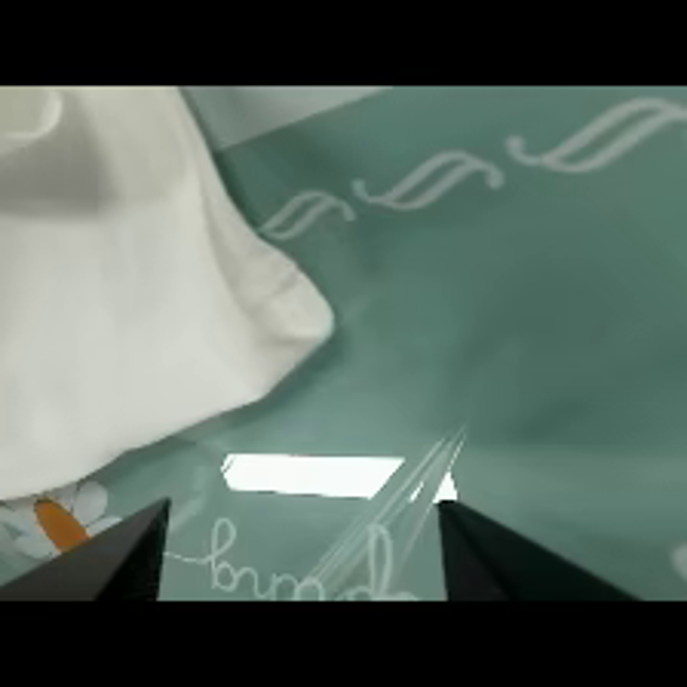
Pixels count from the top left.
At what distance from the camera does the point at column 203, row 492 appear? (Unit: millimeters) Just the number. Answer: 273
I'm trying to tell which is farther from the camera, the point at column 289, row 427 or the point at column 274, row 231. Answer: point at column 289, row 427
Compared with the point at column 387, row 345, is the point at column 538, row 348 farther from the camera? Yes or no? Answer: No
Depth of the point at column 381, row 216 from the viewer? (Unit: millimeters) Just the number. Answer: 168
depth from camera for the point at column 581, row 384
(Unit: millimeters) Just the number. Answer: 160
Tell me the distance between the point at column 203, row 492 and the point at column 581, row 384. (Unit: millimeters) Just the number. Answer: 157
